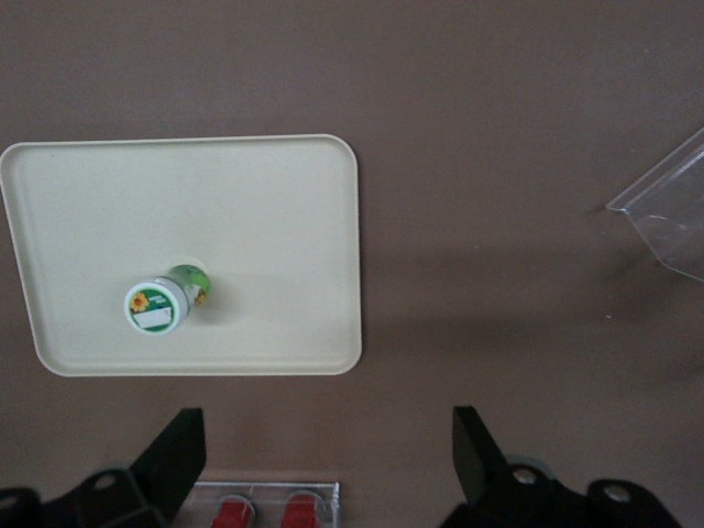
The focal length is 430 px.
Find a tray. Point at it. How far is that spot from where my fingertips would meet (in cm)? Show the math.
Where the fingertips would meet: at (330, 410), depth ≈ 15.5 cm
Tray: at (257, 211), depth ≈ 46.3 cm
Forward = object depth − fingertip depth = 46.3 − 15.5 = 30.8 cm
Right of the fingertips ≈ -9.9 cm
Down from the fingertips ≈ -11.1 cm
Straight-line distance = √(forward² + right² + down²) = √(30.8² + (-9.9)² + (-11.1)²) = 34.2 cm
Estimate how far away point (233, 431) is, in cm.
52.8
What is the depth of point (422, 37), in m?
0.420
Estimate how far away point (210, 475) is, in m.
0.543
